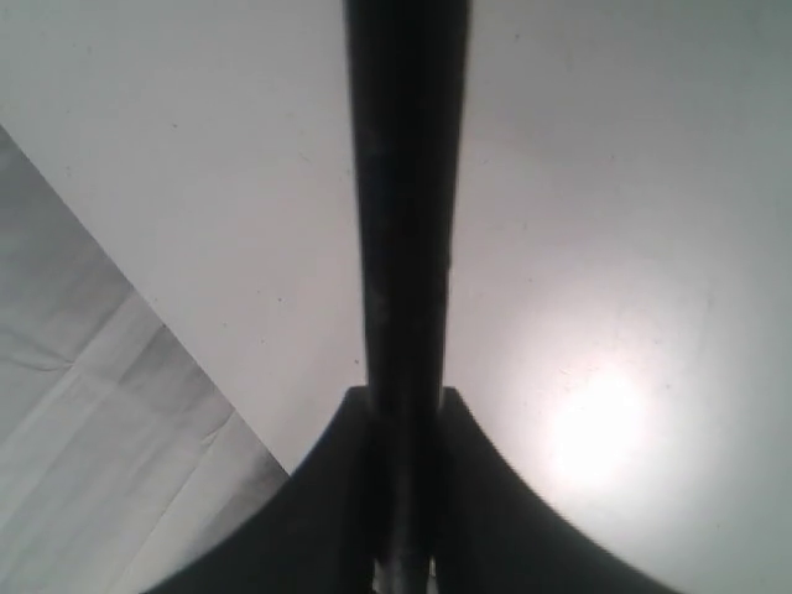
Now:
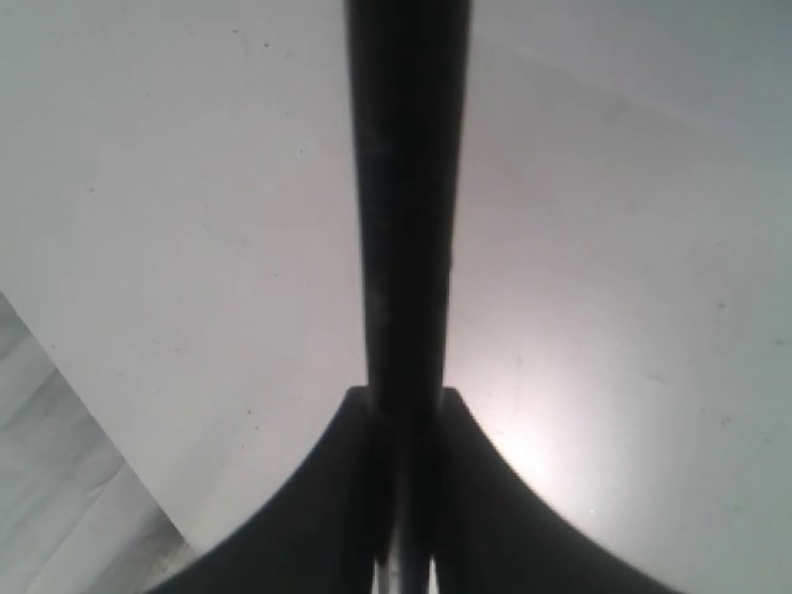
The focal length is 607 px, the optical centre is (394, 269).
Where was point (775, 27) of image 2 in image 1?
out of view
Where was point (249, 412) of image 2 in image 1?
[356, 365]
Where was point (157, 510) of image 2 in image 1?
[267, 453]
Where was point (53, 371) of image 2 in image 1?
[161, 326]
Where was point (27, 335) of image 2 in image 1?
[132, 291]
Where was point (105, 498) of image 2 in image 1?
[219, 443]
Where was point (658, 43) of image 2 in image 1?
out of view
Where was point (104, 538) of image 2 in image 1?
[221, 480]
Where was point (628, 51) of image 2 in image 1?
out of view
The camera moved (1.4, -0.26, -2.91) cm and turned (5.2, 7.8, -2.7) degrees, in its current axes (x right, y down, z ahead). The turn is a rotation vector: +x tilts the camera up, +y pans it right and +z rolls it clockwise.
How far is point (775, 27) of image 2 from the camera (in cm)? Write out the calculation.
Match in image 1: out of view, so can't triangulate
Depth by eye ≈ 9.1 cm
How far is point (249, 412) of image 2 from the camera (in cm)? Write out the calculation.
Match in image 1: (356, 365)
Lens distortion: small
With the camera's turn undone = (356, 365) rotated by (-5.2, -7.8, 2.7) degrees = (264, 421)
Parallax in x = 264 − 249 = 15 px
Pixels from centre = 264 − 394 = -130 px
Depth = (focal length × move right − pixels from centre × move ahead) / parallax = (607 × 1.4 − (-130) × (-2.91)) / 15 = (849.8 − 378.3) / 15 = 471.5 / 15 = 31.4 cm
